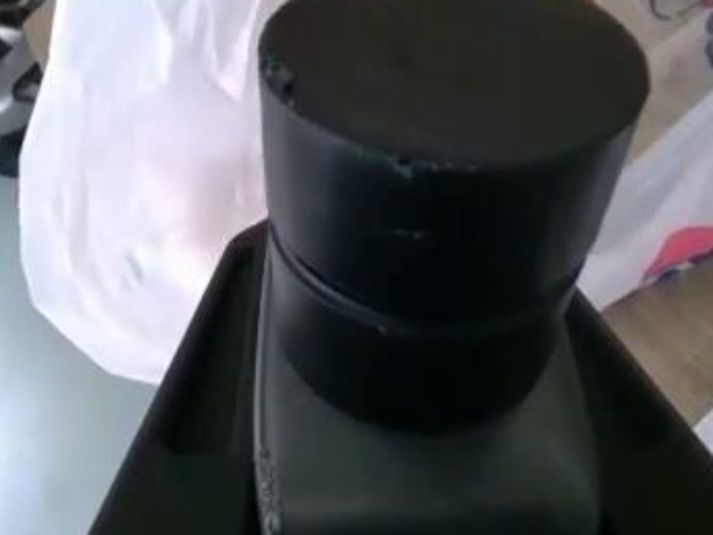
What distance is there between the surface at column 86, row 148 and the surface at column 287, row 250?
A: 2 inches
B: 4 inches
C: 8 inches
D: 1 inch
Answer:
C
what's the gap in depth from the surface at column 491, row 492 to the surface at column 86, row 148
A: 7 inches
B: 4 inches
Answer:
A
How far is the surface at column 491, row 492 to the surface at column 703, row 321?
A: 8 inches
B: 4 inches
C: 3 inches
Answer:
A
Depth ordering question: the surface at column 260, row 467 in front of the surface at column 703, row 321 relative to the camera?
A: Yes
B: No
Answer:
A
what is distance of the surface at column 645, row 525 to the camera
A: 3 inches
B: 9 inches
C: 5 inches
Answer:
A
Range to the surface at column 292, row 17?
A: 4 inches
B: 7 inches
C: 3 inches
Answer:
C
Give the depth of the surface at column 287, row 250 relative to the camera.
A: 5 inches
B: 3 inches
Answer:
B
